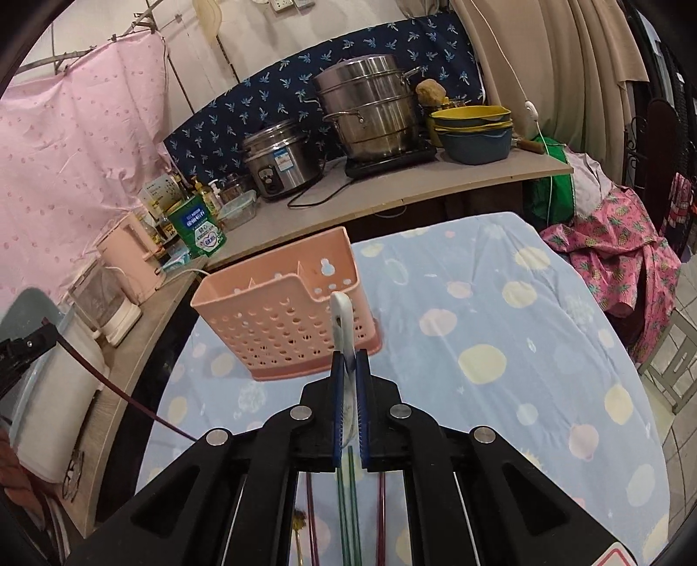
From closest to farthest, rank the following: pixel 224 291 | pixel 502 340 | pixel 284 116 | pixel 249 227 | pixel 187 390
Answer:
1. pixel 502 340
2. pixel 224 291
3. pixel 187 390
4. pixel 249 227
5. pixel 284 116

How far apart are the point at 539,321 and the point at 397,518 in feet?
0.877

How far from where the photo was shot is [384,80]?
0.563 metres

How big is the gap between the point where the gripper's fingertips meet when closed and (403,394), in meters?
0.167

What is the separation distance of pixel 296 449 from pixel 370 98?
78.2cm

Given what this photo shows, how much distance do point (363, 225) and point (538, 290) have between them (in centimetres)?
47.0

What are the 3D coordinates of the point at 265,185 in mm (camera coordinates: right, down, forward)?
(-291, -370, 847)

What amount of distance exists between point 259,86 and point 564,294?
120.1cm

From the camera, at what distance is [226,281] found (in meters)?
0.308

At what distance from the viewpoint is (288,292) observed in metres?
0.252

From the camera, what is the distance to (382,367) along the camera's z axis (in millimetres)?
306

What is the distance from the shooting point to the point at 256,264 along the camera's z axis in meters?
0.300

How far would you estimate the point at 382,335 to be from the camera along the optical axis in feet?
1.115

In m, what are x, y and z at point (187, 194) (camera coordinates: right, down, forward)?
(-0.720, -0.436, 0.983)

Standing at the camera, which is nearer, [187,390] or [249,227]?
[187,390]

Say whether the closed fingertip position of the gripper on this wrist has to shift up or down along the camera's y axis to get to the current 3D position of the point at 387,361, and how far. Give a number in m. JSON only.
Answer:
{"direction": "down", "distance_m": 0.044}

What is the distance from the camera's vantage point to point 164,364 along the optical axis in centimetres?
59.7

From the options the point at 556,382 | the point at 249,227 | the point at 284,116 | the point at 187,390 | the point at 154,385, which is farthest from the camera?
the point at 284,116

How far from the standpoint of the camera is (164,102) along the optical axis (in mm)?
841

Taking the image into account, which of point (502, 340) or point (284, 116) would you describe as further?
point (284, 116)

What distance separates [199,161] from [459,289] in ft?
4.220

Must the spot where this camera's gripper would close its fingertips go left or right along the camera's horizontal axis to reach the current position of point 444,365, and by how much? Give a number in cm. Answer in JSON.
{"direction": "right", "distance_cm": 10.2}

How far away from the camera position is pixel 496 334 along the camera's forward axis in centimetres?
28.1

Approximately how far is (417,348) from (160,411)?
1.427 ft

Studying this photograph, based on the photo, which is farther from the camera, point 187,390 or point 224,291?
point 187,390

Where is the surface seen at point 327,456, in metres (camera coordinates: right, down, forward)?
(-0.006, 0.042, 0.060)

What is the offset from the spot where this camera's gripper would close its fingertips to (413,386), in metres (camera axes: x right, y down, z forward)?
(0.066, 0.064, 0.143)
